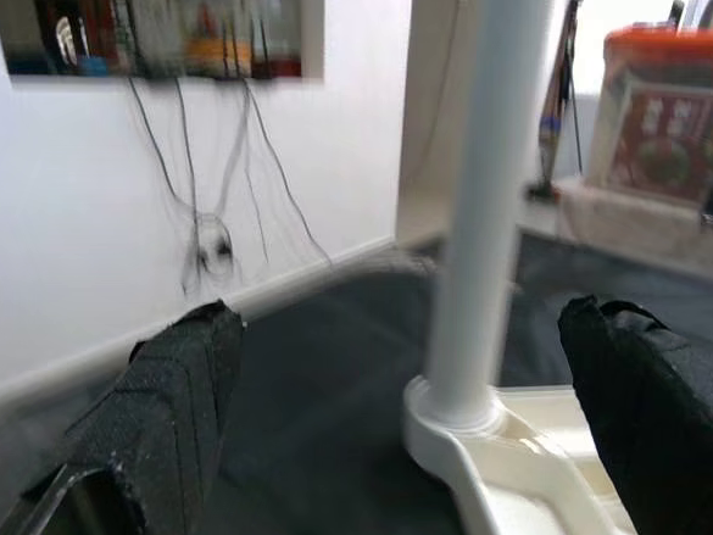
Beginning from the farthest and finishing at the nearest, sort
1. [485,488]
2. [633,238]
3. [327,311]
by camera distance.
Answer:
[633,238] > [327,311] > [485,488]

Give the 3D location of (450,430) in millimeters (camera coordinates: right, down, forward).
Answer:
(50, 86, 259)

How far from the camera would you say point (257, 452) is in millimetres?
280

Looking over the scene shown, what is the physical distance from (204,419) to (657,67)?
104.1 centimetres

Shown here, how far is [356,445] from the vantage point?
0.29 m

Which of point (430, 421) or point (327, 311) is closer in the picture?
point (430, 421)

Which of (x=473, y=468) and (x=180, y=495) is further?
(x=473, y=468)

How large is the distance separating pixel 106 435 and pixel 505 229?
185 millimetres

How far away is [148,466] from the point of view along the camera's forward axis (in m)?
0.06

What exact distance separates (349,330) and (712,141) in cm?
80.5

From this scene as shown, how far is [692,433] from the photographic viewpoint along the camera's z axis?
0.213 ft

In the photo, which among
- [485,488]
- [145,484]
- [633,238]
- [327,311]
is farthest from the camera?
[633,238]

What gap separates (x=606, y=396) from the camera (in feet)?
0.28

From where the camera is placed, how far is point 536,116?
0.20m

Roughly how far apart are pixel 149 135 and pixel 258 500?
1262 mm

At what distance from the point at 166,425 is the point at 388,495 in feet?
0.72

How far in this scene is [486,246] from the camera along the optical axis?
217 millimetres

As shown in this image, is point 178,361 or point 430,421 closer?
point 178,361

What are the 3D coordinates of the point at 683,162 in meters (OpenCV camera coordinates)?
(0.587, -0.188, 0.876)

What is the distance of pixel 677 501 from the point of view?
6.8 centimetres

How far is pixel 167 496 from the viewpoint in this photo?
0.07 metres

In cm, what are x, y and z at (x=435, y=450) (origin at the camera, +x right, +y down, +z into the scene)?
(4.2, 9.7, 25.9)
